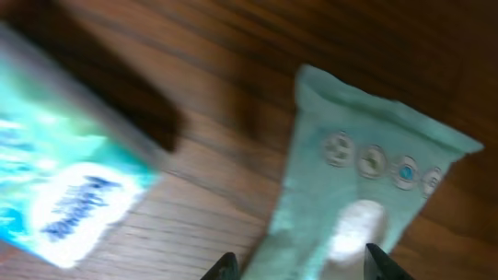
**If we want the mint-green pouch @ column 80, row 162 and the pale green packet @ column 375, row 152 less likely to touch, which way should the mint-green pouch @ column 80, row 162 be nudged sideways in the picture, right or left? Answer in JSON.**
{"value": "left"}

**If x increases rightward in the image, is the image x of the pale green packet @ column 375, row 152 minus the image x of the mint-green pouch @ column 80, row 162 positive or negative? Answer in JSON.**
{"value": "positive"}

